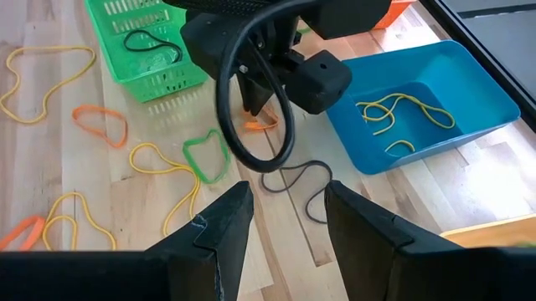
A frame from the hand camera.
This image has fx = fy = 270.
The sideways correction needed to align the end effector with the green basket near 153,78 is thirteen centimetres left.
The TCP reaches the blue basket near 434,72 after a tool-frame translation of twenty-two centimetres right, two centimetres up and twenty-nine centimetres forward.
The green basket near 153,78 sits thirty centimetres from the camera.
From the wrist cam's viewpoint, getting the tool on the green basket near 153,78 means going up.
